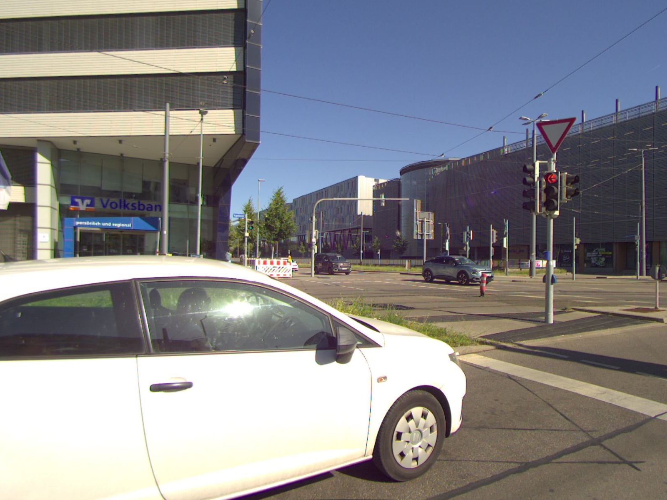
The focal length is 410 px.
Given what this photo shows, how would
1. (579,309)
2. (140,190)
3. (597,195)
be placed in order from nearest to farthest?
1. (579,309)
2. (140,190)
3. (597,195)

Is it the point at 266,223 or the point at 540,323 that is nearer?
the point at 540,323

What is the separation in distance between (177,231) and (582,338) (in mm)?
35569

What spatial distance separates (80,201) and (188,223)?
30.8ft

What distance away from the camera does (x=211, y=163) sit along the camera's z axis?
34.1 m

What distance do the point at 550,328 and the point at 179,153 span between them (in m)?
29.0

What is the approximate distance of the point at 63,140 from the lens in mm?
28054

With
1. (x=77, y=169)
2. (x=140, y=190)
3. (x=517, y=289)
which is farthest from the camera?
(x=140, y=190)

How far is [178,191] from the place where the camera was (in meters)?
37.3

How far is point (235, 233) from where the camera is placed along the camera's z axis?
54.9 meters

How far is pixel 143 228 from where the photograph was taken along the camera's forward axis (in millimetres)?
32000

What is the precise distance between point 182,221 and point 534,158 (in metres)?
34.0

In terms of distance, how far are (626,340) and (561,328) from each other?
44.9 inches

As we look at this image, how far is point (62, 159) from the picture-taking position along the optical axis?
3009 cm

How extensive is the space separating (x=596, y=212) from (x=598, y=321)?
64.8 metres

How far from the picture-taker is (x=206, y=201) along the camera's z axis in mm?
33938

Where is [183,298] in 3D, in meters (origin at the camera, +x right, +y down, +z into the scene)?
(-0.99, 0.31, 2.75)

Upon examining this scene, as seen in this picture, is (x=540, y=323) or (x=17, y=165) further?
(x=17, y=165)

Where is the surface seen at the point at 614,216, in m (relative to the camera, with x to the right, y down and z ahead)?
(42.27, -4.83, 59.89)

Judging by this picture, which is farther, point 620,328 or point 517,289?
point 517,289

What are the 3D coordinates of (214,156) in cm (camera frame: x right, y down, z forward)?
(-905, -682, 3179)

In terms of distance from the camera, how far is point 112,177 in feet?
103

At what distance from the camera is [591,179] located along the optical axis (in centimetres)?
7254
